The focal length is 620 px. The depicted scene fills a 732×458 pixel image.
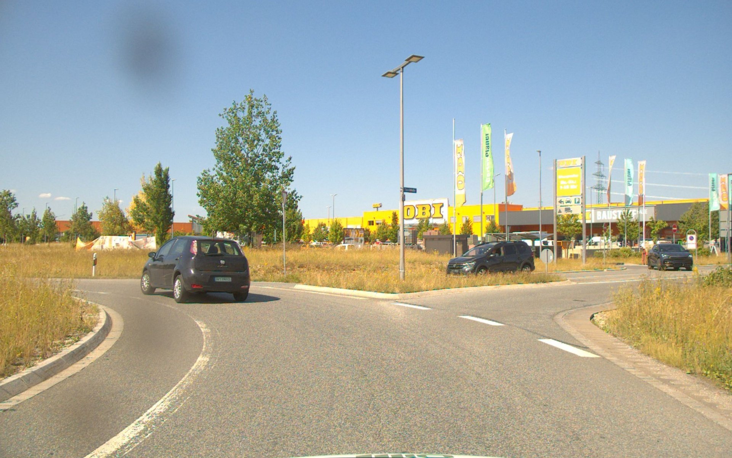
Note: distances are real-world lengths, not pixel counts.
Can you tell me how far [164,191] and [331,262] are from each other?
2108 cm

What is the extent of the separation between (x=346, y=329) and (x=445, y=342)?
1.85m

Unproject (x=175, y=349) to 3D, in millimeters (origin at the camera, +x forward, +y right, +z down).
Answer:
(8041, -2568, 1543)

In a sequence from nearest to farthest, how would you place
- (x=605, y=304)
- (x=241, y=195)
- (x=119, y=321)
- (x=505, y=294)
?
(x=119, y=321)
(x=605, y=304)
(x=505, y=294)
(x=241, y=195)

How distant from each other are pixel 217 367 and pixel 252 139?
35.2 meters

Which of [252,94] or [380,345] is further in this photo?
[252,94]

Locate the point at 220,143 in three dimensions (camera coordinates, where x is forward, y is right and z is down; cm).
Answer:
(4165, -1029, -529)

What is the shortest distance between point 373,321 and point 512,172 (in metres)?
36.0

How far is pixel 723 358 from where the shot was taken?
23.6ft

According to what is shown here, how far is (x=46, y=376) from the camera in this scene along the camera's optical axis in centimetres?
629

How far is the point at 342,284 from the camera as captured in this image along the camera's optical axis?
18709 mm

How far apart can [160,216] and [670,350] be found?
43610 millimetres

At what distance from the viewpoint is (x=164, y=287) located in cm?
1500

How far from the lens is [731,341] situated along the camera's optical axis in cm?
746

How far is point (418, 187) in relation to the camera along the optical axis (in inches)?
811

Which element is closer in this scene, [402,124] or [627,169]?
[402,124]

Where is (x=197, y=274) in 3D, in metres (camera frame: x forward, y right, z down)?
(13.55, -3.83, 1.03)

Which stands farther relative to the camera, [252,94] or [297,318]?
[252,94]

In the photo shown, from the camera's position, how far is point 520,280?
2289cm

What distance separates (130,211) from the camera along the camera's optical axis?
63391mm

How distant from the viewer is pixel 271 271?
1135 inches

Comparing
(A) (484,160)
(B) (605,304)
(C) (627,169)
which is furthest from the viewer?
(C) (627,169)

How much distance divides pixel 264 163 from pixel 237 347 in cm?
3601
